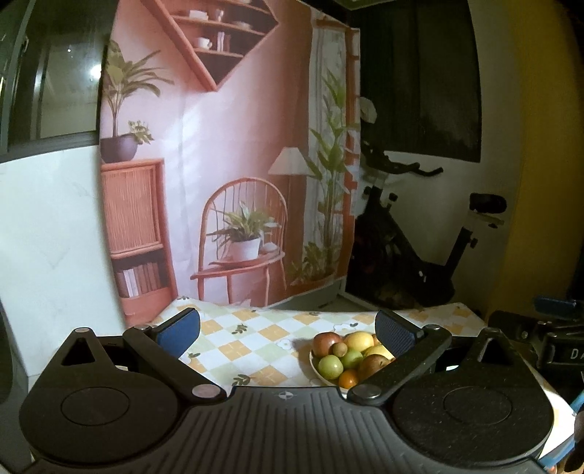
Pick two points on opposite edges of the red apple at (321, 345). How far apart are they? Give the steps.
Physical size ≈ 5.9 cm
Endpoints: (314, 354), (334, 332)
Size in the image = √((334 - 314)² + (354 - 332)²) = 30 px
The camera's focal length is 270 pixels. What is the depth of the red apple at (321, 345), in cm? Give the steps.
Distance = focal length · physical size / size in the image = 270 · 5.9 / 30 = 53.1 cm
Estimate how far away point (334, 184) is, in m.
1.375
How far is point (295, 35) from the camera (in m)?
0.955
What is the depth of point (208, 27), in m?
0.724
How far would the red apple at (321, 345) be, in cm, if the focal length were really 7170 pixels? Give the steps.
Distance = focal length · physical size / size in the image = 7170 · 5.9 / 30 = 1410.1 cm
